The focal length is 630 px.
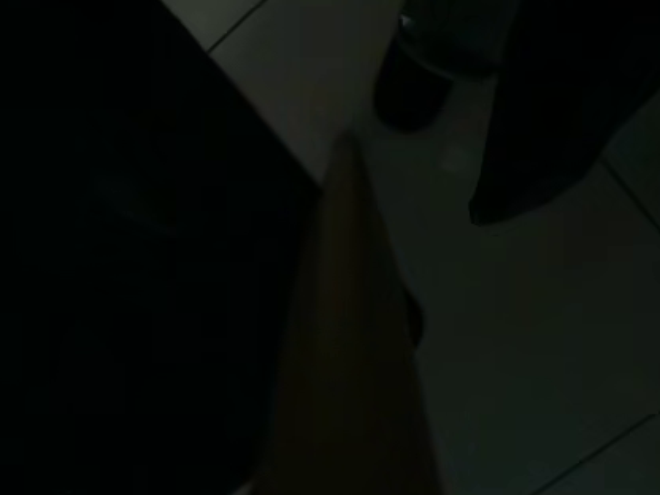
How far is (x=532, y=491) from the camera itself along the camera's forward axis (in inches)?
26.85

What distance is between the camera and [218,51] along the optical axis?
65.7 cm

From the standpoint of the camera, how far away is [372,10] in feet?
2.091

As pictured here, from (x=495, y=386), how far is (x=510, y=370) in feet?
0.073

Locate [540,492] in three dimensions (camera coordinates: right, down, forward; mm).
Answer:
(224, 262, 682)

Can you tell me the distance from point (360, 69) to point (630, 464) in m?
0.491

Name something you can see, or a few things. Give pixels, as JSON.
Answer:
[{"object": "wooden table leg", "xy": [348, 446]}]

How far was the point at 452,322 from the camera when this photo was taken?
66.9 cm

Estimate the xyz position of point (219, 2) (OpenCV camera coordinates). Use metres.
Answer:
(-0.112, -0.246, 0.651)

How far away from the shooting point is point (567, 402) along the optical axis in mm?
671

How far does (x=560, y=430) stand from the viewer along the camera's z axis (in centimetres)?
67.5

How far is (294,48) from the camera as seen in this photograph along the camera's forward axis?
64.9cm

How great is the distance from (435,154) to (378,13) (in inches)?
5.76

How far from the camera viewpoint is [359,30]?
0.641 m

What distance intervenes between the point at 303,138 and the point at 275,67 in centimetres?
7.6
